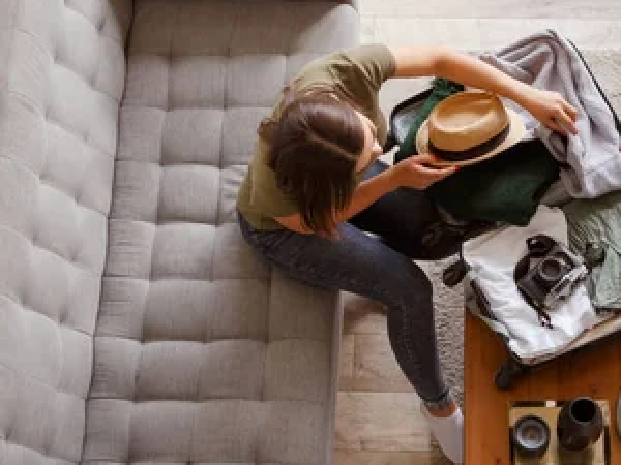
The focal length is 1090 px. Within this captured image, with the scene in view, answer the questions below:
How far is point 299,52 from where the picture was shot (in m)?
2.62

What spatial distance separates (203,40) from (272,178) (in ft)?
2.07

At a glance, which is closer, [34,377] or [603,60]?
[34,377]

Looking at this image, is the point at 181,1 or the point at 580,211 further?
the point at 181,1

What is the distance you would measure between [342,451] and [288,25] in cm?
105

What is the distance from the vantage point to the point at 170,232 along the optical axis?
250 centimetres

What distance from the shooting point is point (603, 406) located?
2209 mm

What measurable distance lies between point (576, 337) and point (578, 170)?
353 mm

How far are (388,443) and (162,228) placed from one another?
2.56 feet

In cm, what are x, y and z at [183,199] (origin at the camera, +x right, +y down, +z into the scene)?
(-29, -7, 252)

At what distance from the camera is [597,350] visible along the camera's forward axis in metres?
2.26

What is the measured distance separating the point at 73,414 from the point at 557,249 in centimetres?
106

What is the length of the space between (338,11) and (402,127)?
1.17 ft

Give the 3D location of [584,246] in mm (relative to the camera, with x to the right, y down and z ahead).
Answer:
(577, 30, 2263)

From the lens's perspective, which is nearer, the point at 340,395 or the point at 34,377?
the point at 34,377

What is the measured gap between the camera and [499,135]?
2.21 m

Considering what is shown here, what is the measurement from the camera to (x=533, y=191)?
2256 millimetres

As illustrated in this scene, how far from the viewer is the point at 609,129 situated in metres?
2.30

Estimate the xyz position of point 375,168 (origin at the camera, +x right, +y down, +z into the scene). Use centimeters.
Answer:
(15, -14, 247)

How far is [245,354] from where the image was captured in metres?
2.34

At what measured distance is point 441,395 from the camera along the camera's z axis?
2.48 meters
